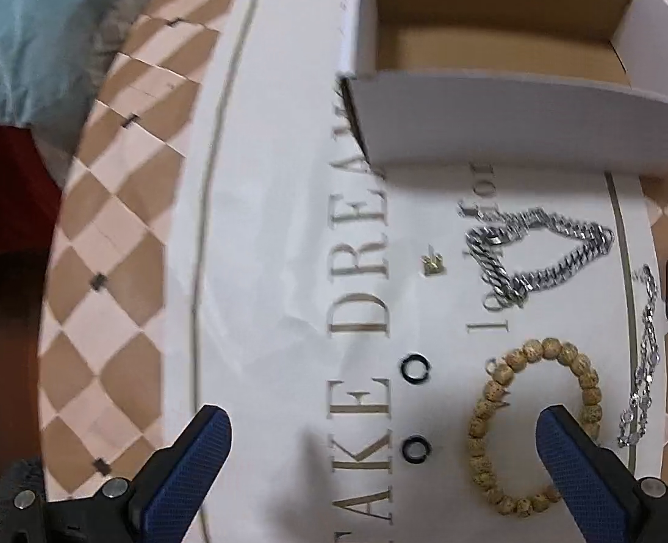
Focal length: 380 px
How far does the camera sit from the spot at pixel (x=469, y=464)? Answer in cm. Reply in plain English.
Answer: Depth: 14.5 centimeters.
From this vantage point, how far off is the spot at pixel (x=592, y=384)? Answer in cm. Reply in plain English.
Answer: Roughly 13.7 centimeters from the viewpoint.
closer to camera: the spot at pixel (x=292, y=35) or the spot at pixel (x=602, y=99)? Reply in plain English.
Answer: I'd say the spot at pixel (x=602, y=99).
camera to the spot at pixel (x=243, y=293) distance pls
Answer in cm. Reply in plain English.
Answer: Roughly 18.7 centimeters.
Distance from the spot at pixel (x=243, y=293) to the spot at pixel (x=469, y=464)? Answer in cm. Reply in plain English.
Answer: My estimate is 13.7 centimeters.
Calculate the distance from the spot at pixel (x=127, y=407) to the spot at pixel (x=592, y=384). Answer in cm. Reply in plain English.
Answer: I'd say 25.0 centimeters.
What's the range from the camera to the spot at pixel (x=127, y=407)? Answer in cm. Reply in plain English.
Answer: Roughly 18.8 centimeters from the viewpoint.
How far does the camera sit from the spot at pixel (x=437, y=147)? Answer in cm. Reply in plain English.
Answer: It's about 16.5 centimeters away.
